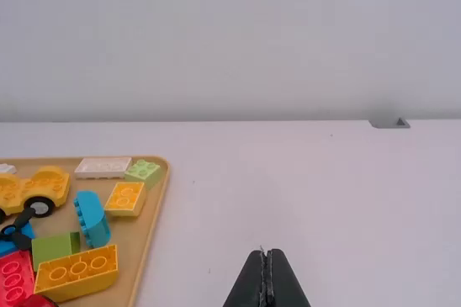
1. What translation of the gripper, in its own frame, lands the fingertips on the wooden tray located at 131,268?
0.123m to the left, 0.163m down and 0.157m forward.
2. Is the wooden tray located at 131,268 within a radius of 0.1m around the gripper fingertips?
No.
